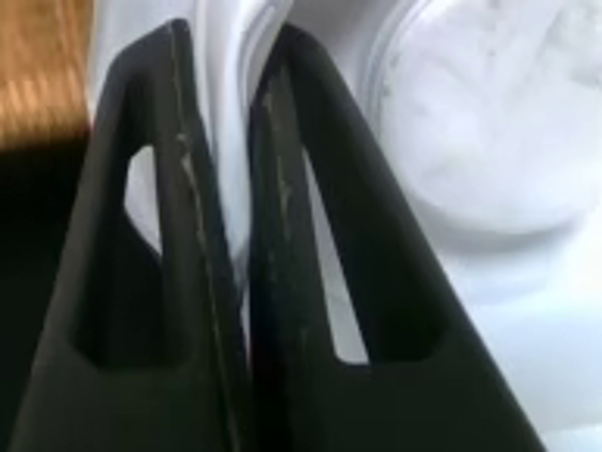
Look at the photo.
Prompt: Checking: how far is the spot at (269, 169) from the spot at (4, 157)?
[1] 153 mm
[2] 300 mm
[3] 588 mm
Response: [1]

Prompt: Which is the far one, the spot at (369, 10) or the spot at (4, 157)?
[1] the spot at (369, 10)
[2] the spot at (4, 157)
Response: [2]

Prompt: Is the spot at (538, 360) further back in the scene than the spot at (269, 169)?
[1] Yes
[2] No
Response: [1]

Prompt: Check if the spot at (329, 113) is closer to camera than the spot at (463, 141).
[1] No
[2] Yes
Response: [2]

Prompt: From this vantage point, how far off is the spot at (17, 29)?
[1] 157 mm
[2] 73 mm
[3] 107 mm
[4] 231 mm
Response: [4]

